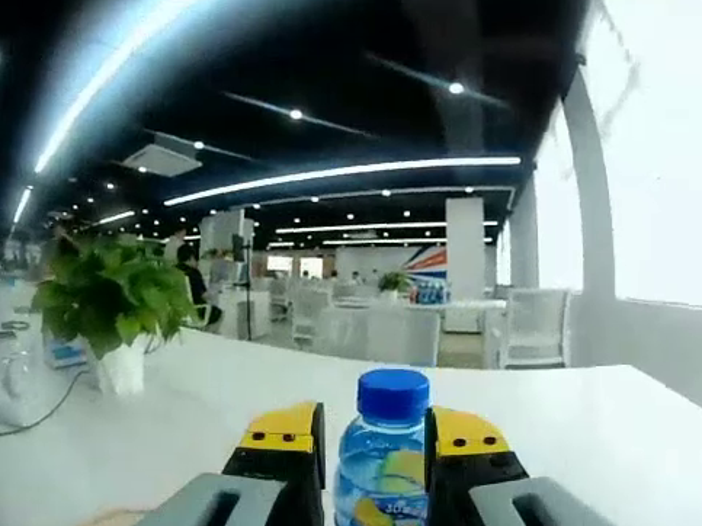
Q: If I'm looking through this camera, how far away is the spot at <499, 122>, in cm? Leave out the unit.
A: 295
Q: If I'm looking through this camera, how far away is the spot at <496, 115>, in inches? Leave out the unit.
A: 111
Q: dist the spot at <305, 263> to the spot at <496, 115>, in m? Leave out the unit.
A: 3.64
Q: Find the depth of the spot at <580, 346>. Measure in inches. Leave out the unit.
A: 71
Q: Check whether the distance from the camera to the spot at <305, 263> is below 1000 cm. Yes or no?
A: yes
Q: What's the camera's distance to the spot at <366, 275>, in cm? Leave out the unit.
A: 500
